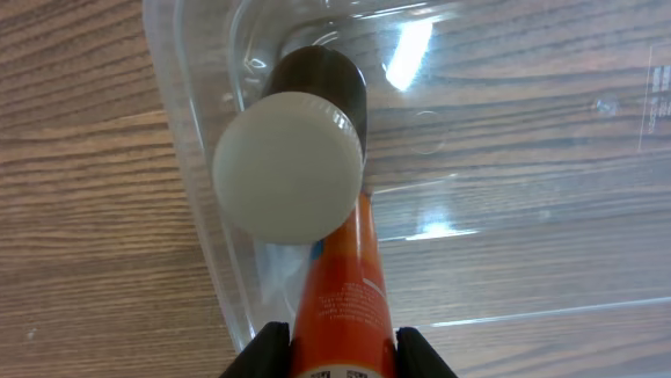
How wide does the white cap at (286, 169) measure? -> My estimate is 2.8 cm.
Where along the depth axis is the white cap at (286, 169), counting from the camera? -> Approximately 7.0 cm.
